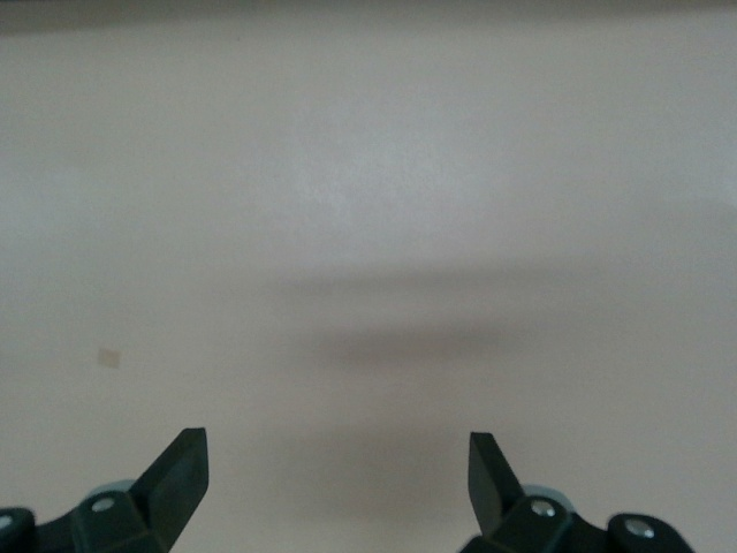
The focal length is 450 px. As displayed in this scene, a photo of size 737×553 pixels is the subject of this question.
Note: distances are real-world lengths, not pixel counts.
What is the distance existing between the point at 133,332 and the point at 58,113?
297 millimetres

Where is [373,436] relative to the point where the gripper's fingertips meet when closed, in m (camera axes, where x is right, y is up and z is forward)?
(0.014, -0.154, 0.439)

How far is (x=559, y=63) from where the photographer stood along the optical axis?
539 millimetres

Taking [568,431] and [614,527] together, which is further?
[568,431]

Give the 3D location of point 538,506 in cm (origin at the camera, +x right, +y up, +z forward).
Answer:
(3.9, -5.4, 10.4)

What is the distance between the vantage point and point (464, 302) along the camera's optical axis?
22.74 inches

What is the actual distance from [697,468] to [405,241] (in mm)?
496

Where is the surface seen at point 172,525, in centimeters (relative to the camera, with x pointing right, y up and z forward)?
(-5.6, -7.0, 12.4)

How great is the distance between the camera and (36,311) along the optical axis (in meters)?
0.598

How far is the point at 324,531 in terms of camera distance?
0.622m

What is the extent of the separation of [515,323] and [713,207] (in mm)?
283

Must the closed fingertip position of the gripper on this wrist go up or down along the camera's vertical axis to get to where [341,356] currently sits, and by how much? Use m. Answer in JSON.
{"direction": "down", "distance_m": 0.044}

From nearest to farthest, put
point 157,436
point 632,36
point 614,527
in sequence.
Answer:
point 614,527
point 632,36
point 157,436

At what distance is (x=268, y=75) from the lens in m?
0.552

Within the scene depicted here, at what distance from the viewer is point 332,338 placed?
0.589 metres

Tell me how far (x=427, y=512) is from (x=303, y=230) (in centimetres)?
42.0

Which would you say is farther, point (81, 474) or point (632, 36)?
point (81, 474)

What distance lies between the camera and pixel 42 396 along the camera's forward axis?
2.011ft

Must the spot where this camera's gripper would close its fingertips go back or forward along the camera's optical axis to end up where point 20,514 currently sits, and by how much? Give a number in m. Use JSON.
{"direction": "back", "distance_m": 0.056}

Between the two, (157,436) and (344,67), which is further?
(157,436)

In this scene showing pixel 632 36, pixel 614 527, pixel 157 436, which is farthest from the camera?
pixel 157 436

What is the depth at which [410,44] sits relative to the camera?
1.778 feet

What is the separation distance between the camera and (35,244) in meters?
0.587

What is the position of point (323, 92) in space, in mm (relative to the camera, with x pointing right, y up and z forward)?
(-60, 231, 552)

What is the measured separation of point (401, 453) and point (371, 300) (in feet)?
0.705

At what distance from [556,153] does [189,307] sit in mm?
512

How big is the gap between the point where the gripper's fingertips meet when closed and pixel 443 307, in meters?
0.429
